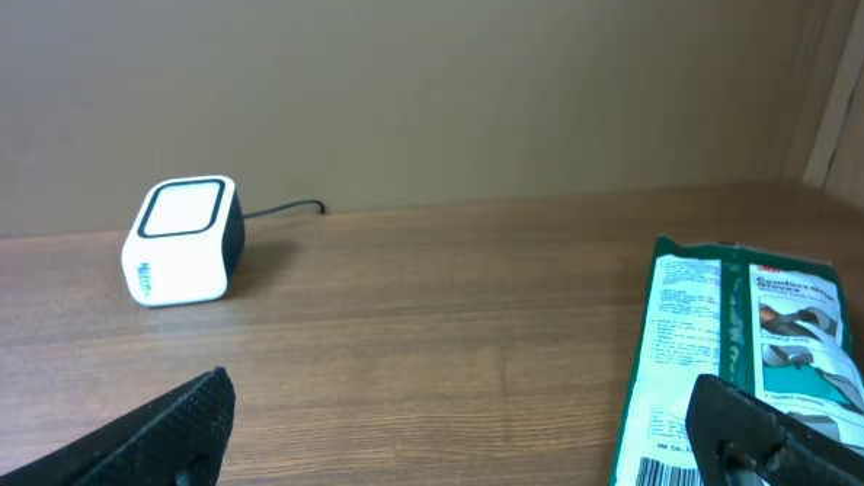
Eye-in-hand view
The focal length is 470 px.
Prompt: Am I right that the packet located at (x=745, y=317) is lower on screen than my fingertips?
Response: no

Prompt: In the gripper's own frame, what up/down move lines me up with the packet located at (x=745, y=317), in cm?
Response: 12.8 cm down

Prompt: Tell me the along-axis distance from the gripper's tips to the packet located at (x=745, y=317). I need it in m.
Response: 0.204 m

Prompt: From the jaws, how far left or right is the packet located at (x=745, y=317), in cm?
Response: 20.0 cm right

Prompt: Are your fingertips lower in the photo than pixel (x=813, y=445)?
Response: no

